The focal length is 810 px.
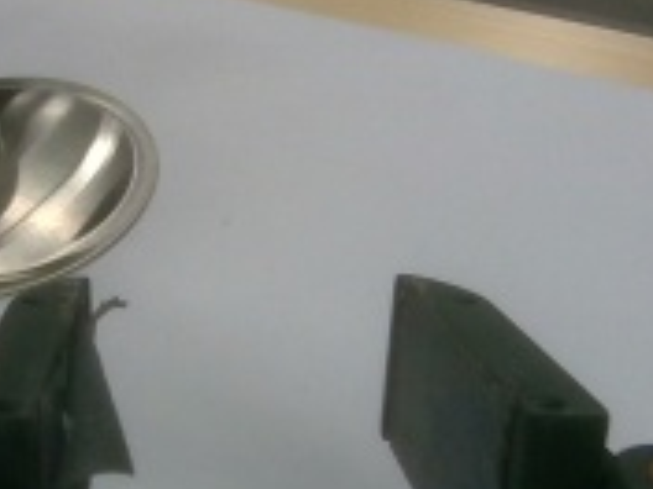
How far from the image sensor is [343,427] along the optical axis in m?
0.257

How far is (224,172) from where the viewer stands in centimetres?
34.2

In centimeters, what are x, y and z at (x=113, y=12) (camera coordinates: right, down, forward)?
(-11.6, -12.6, 42.9)

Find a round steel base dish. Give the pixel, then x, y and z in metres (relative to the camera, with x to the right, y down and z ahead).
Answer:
[5, 205], at (-0.129, -0.016, 0.310)

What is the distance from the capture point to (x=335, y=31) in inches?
16.81

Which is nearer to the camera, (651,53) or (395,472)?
(395,472)

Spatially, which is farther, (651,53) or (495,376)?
(651,53)

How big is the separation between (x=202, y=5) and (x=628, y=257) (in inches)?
9.89

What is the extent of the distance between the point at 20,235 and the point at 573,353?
203 mm

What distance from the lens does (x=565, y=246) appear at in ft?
1.066

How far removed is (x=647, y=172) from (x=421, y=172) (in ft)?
0.297

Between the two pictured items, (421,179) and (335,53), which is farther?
(335,53)

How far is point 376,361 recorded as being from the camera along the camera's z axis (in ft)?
0.909

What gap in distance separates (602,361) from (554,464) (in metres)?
0.223

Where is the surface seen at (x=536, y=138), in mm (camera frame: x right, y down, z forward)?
(87, -45, 372)

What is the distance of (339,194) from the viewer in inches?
13.25

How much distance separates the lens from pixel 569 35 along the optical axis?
470mm

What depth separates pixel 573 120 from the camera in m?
0.382
